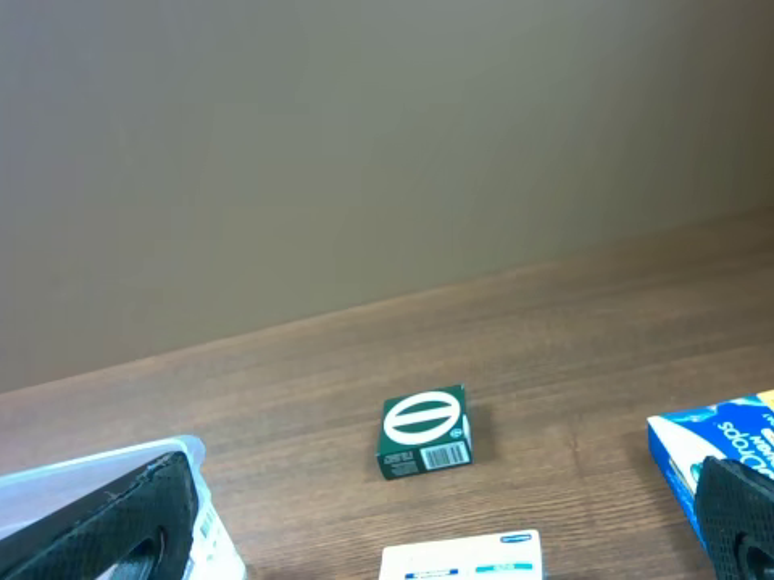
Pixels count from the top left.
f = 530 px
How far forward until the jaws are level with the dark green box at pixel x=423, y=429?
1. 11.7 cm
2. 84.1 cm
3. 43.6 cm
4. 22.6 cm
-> 4. 22.6 cm
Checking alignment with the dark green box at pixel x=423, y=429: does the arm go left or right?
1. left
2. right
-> 1. left
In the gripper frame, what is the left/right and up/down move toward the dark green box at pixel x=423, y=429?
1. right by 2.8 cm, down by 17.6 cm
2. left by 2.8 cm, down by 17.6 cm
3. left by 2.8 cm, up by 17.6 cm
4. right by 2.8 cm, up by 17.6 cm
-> 2. left by 2.8 cm, down by 17.6 cm
